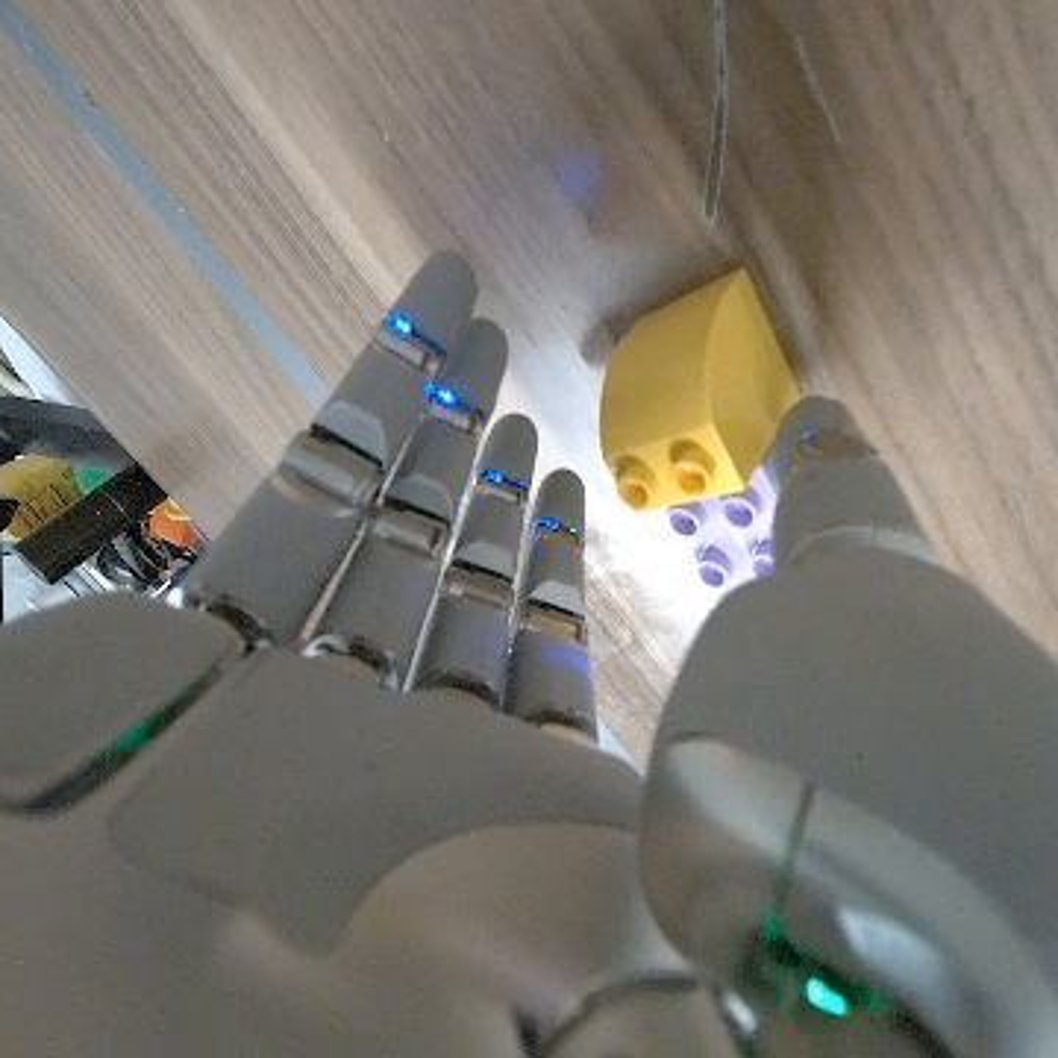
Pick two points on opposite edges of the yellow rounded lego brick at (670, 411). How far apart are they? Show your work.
Physical size ≈ 4.7 cm
Endpoints: (601, 443), (786, 359)
Size in pixels = sqrt((786 - 601)^2 + (443 - 359)^2) = 203 px
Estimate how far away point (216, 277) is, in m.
0.26
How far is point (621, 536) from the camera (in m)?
0.23
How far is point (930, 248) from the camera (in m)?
0.13
